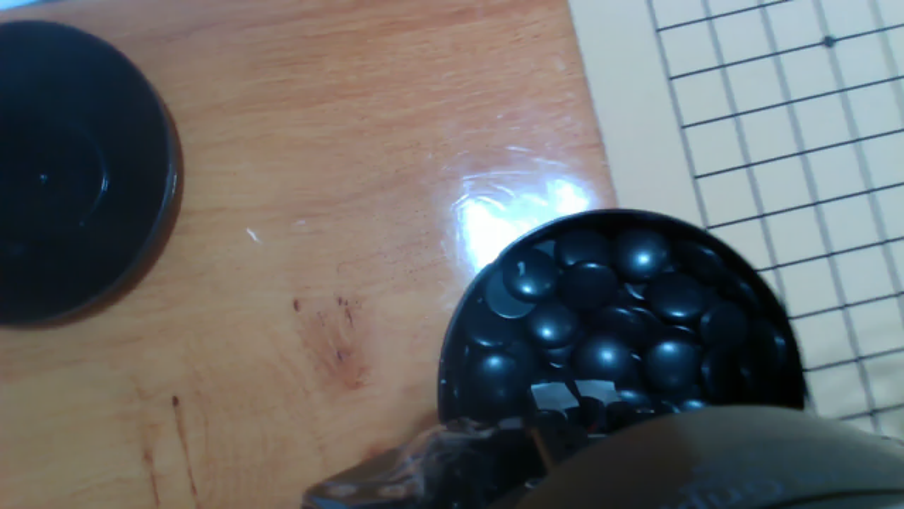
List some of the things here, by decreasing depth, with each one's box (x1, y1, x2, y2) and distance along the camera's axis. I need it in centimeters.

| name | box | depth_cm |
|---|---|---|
| black round lid | [0, 21, 178, 324] | 28.5 |
| black go stone | [554, 229, 612, 267] | 24.3 |
| black go stone | [525, 301, 579, 349] | 24.2 |
| black go stone | [501, 249, 559, 303] | 24.2 |
| black go stone | [558, 262, 617, 311] | 24.2 |
| black go stone | [541, 345, 575, 368] | 24.1 |
| black go stone | [613, 230, 670, 283] | 24.1 |
| black go stone | [484, 270, 535, 320] | 24.1 |
| black bowl | [438, 209, 807, 421] | 24.0 |
| black go stone | [646, 273, 706, 324] | 24.0 |
| black go stone | [571, 332, 637, 382] | 24.0 |
| black go stone | [460, 303, 520, 348] | 23.9 |
| black go stone | [465, 348, 535, 420] | 23.8 |
| black go stone | [674, 240, 726, 284] | 23.7 |
| black go stone | [644, 335, 701, 393] | 23.7 |
| black go stone | [617, 389, 653, 407] | 23.6 |
| black go stone | [699, 301, 749, 345] | 23.6 |
| black go stone | [701, 348, 744, 403] | 23.4 |

